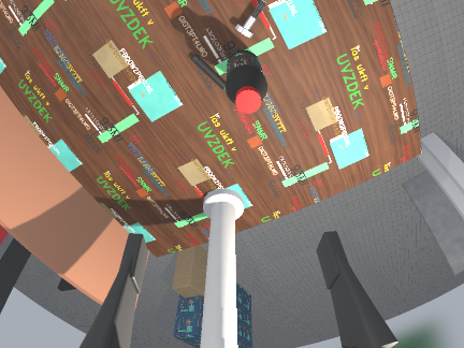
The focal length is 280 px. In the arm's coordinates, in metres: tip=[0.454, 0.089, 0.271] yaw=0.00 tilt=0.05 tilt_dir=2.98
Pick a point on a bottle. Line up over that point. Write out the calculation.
Bottle: at (245, 81)
Where the gripper would land: (233, 79)
Offset right in the picture ≈ 0.014 m
Offset up in the picture ≈ 0.002 m
Picture right, in the arm's axes = (cos(yaw), sin(yaw)) = (cos(0.00), sin(0.00)) = (1.000, 0.000)
Picture up, in the arm's axes = (-sin(yaw), cos(yaw)) = (0.000, 1.000)
Move = offset right * picture right + offset up * picture up = 0.014 * (1.000, 0.000) + 0.002 * (0.000, 1.000) = (0.014, 0.002) m
Goal = tip + move = (0.454, 0.089) + (0.014, 0.002) = (0.468, 0.091) m
Length of the move = sqrt(0.014^2 + 0.002^2) = 0.014 m
Already lined up (within 0.02 m)? 0.014 < 0.02, so yes
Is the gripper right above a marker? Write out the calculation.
Marker: at (208, 71)
Where the gripper would land: (233, 79)
Offset right in the picture ≈ -0.039 m
Offset up in the picture ≈ -0.021 m (measured parallel to the ground, though from here the point appears above the landing spot)
Picture right, in the arm's axes = (cos(yaw), sin(yaw)) = (cos(0.00), sin(0.00)) = (1.000, 0.000)
Picture up, in the arm's axes = (-sin(yaw), cos(yaw)) = (0.000, 1.000)
Move = offset right * picture right + offset up * picture up = -0.039 * (1.000, 0.000) + (-0.021) * (0.000, 1.000) = (-0.039, -0.021) m
Goal = tip + move = (0.454, 0.089) + (-0.039, -0.021) = (0.415, 0.068) m
Length of the move = sqrt((-0.039)^2 + (-0.021)^2) = 0.044 m
Lined up (within 0.02 m)? 0.044 >= 0.02, so no
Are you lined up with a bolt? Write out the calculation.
Bolt: at (250, 20)
Where the gripper would land: (233, 79)
Offset right in the picture ≈ 0.025 m
Offset up in the picture ≈ 0.065 m
Picture right, in the arm's axes = (cos(yaw), sin(yaw)) = (cos(0.00), sin(0.00)) = (1.000, 0.000)
Picture up, in the arm's axes = (-sin(yaw), cos(yaw)) = (0.000, 1.000)
Move = offset right * picture right + offset up * picture up = 0.025 * (1.000, 0.000) + 0.065 * (0.000, 1.000) = (0.025, 0.065) m
Goal = tip + move = (0.454, 0.089) + (0.025, 0.065) = (0.479, 0.154) m
Length of the move = sqrt(0.025^2 + 0.065^2) = 0.070 m
Lined up (within 0.02 m)? 0.070 >= 0.02, so no
